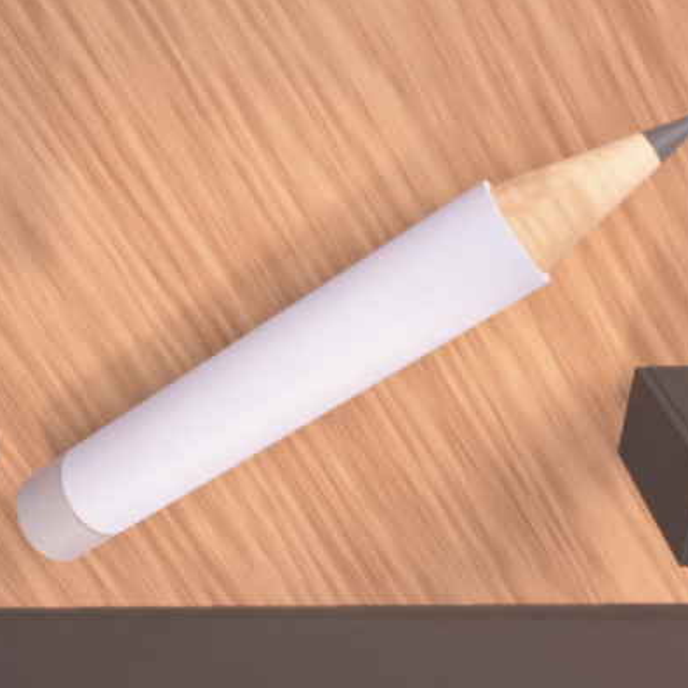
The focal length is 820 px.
the marker at column 336, row 343/the surface at column 339, row 513 closer to camera ... The marker at column 336, row 343
viewer distance to the surface at column 588, row 146 ... 13.1 centimeters
camera range to the surface at column 158, row 365 ... 15.7 centimeters
distance from camera to the surface at column 339, row 219 ... 14.1 centimeters
farthest of the surface at column 47, row 445 and the surface at column 582, row 296 ... The surface at column 47, row 445
the surface at column 370, row 457 range from camera ... 15.7 centimeters
3D dist the surface at column 158, row 365 to the marker at column 336, row 343 ... 4.4 centimeters
the surface at column 339, row 219 distance from the surface at column 370, row 457 ... 4.6 centimeters
